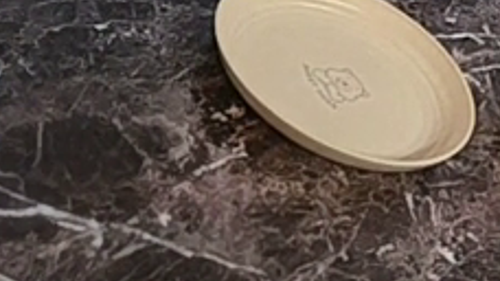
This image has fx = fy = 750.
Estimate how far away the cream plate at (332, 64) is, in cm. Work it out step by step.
Actual size ~ 19.6 cm
Edges: (218, 10), (469, 136)
Size in pixels = sqrt((469 - 218)**2 + (136 - 10)**2) = 281 px
Distance = focal length * actual size / size in pixels = 750 * 19.6 / 281 = 52.3 cm
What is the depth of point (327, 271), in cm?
42.4
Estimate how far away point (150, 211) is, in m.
0.414
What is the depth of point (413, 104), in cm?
53.7
